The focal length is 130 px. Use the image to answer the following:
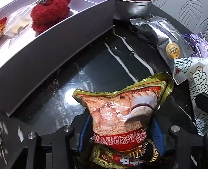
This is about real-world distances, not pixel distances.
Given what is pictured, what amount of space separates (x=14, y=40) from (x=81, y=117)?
21.5 centimetres

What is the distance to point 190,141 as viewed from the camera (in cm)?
5.8

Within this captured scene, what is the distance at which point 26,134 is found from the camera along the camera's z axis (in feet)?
0.378

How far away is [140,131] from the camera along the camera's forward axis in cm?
7.5

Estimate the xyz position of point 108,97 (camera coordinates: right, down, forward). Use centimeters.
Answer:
(0.3, 0.9, 8.7)

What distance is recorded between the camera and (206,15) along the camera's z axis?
24.0cm

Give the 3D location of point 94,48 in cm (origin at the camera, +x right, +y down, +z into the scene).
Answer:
(-1.4, -5.3, 18.1)

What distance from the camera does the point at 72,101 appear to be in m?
0.138

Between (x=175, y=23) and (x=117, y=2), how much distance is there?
16.2cm

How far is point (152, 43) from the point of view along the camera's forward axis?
183 mm

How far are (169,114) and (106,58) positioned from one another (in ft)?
0.356

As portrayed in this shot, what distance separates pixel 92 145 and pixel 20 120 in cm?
9.7

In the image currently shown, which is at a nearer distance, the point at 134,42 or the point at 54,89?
the point at 54,89

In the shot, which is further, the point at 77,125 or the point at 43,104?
the point at 43,104

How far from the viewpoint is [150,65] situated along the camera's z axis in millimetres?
165

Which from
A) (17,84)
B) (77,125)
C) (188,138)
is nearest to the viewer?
(188,138)

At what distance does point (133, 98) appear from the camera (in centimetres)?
8.0
